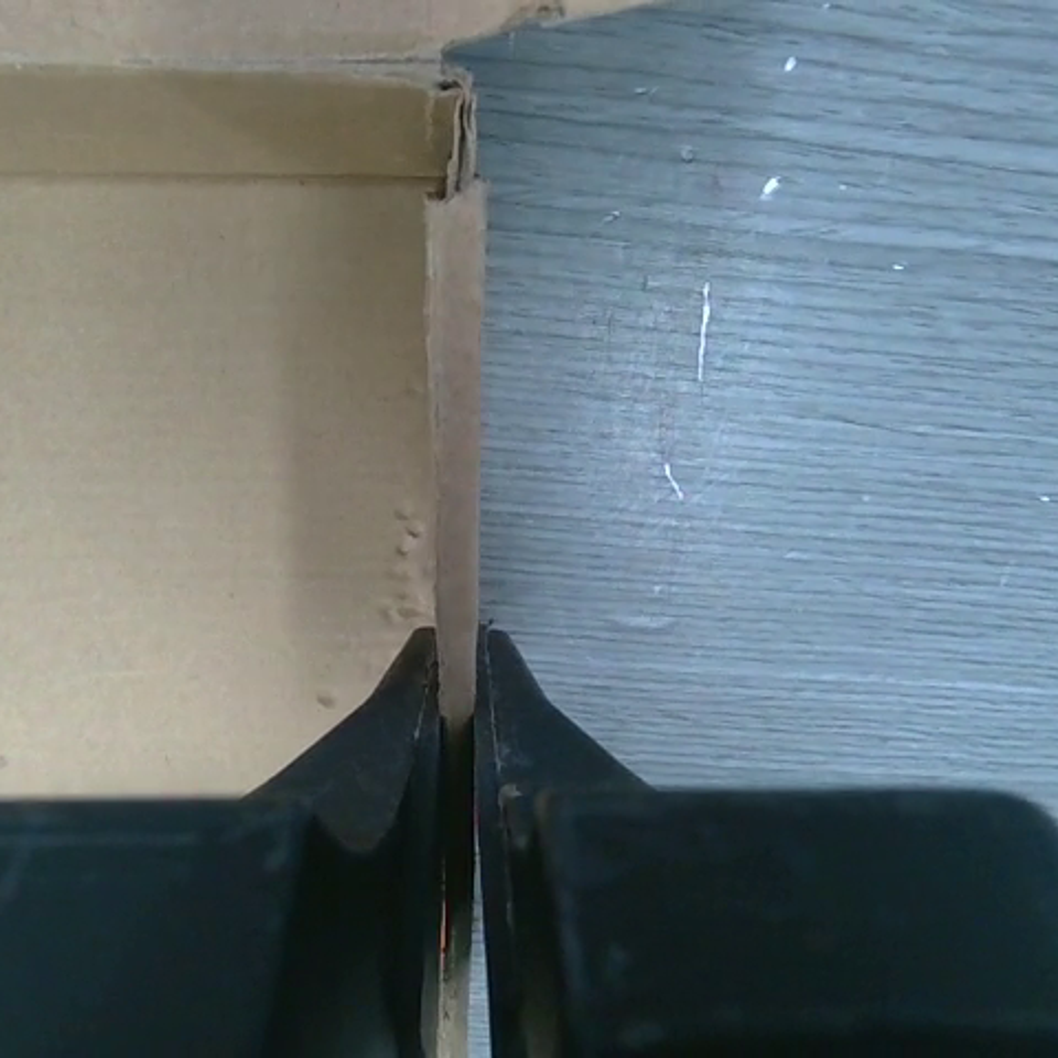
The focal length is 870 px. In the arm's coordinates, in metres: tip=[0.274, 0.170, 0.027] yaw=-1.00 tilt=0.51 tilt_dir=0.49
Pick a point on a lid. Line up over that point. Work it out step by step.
Lid: at (76, 42)
Going straight down, the gripper lands at: (453, 610)
Gap right in the image ≈ -0.054 m
Gap up in the image ≈ 0.093 m
Image right, in the arm's axes = (cos(yaw), sin(yaw)) = (cos(-1.00), sin(-1.00)) = (0.540, -0.841)
Image up, in the arm's axes = (-sin(yaw), cos(yaw)) = (0.841, 0.540)
Move = gap right * image right + gap up * image up = -0.054 * (0.540, -0.841) + 0.093 * (0.841, 0.540) = (0.049, 0.096) m
Goal = tip + move = (0.274, 0.170) + (0.049, 0.096) = (0.323, 0.266) m
Length of the move = sqrt(0.049^2 + 0.096^2) = 0.108 m
Lined up before moving (within 0.02 m)? 0.108 >= 0.02, so no
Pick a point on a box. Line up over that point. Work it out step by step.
Box: at (131, 265)
Going straight down, the gripper lands at: (453, 610)
Gap right in the image ≈ -0.051 m
Gap up in the image ≈ 0.061 m
Image right, in the arm's axes = (cos(yaw), sin(yaw)) = (cos(-1.00), sin(-1.00)) = (0.540, -0.841)
Image up, in the arm's axes = (-sin(yaw), cos(yaw)) = (0.841, 0.540)
Move = gap right * image right + gap up * image up = -0.051 * (0.540, -0.841) + 0.061 * (0.841, 0.540) = (0.024, 0.076) m
Goal = tip + move = (0.274, 0.170) + (0.024, 0.076) = (0.298, 0.246) m
Length of the move = sqrt(0.024^2 + 0.076^2) = 0.080 m
Lined up before moving (within 0.02 m)? 0.080 >= 0.02, so no
